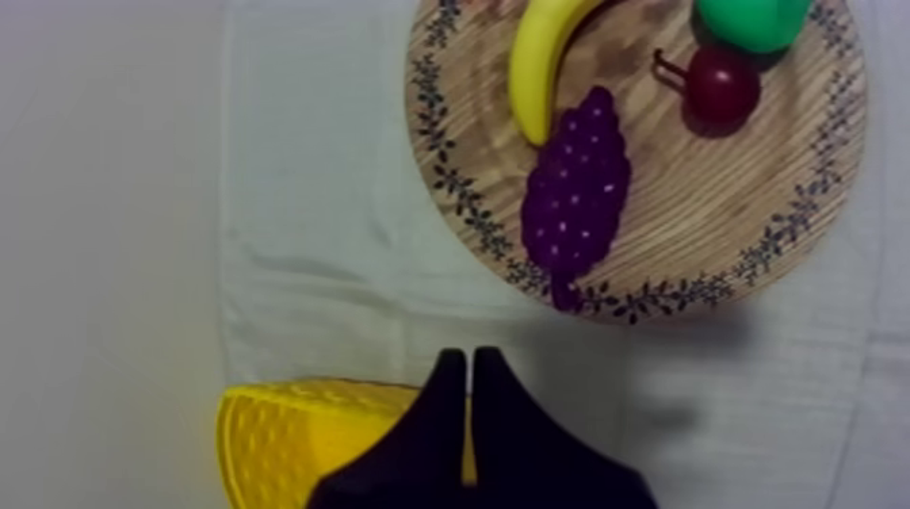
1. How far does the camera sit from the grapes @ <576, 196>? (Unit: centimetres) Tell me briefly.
The grapes @ <576, 196> appears at a camera distance of 29.2 cm.
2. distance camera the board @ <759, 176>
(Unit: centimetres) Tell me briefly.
From the viewpoint of this photo, the board @ <759, 176> is 29.5 cm away.
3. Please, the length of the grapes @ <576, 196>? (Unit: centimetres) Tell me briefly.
The longest visible dimension of the grapes @ <576, 196> is 12.8 cm.
